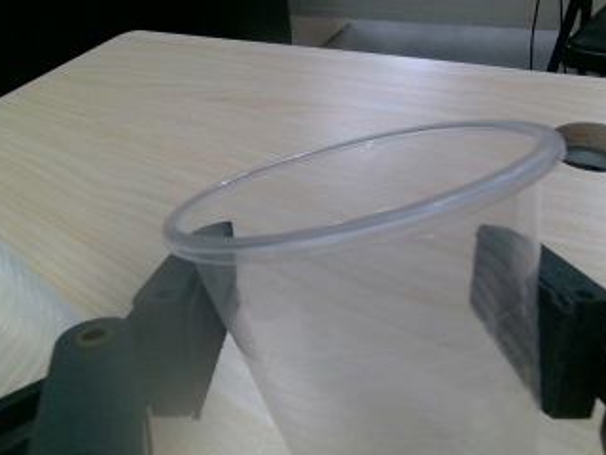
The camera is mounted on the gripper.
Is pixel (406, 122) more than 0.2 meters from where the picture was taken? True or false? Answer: True
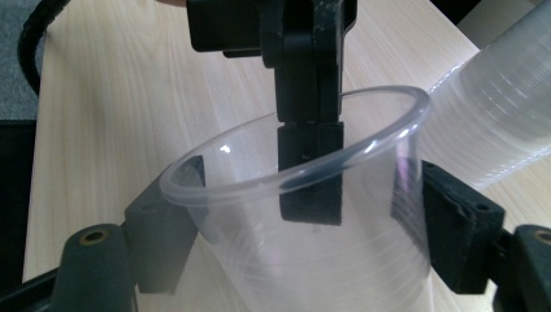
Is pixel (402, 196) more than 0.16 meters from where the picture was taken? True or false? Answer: False
